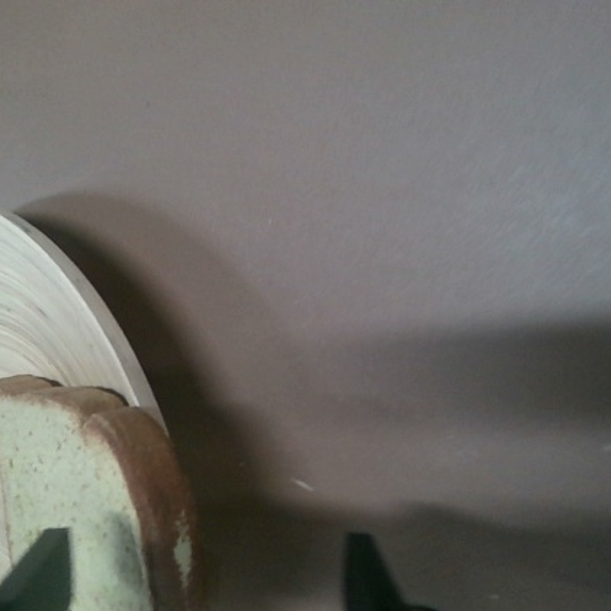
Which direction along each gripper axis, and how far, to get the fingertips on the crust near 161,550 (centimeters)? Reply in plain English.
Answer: It needs 1.5 centimetres to the left, 0.2 centimetres up and 0.1 centimetres back.
